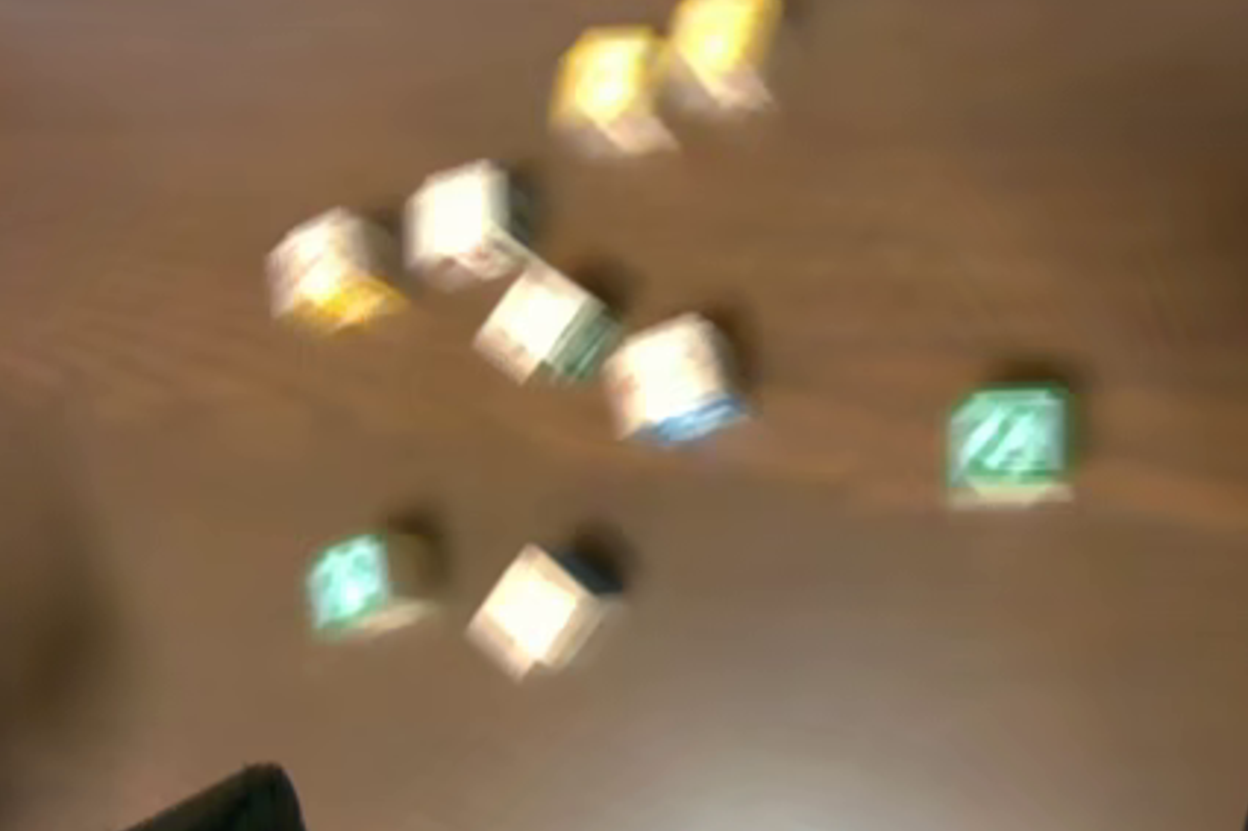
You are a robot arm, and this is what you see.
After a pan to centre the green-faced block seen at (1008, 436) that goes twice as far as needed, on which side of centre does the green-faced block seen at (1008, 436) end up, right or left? left
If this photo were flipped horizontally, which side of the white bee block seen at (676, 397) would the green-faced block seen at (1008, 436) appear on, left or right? left
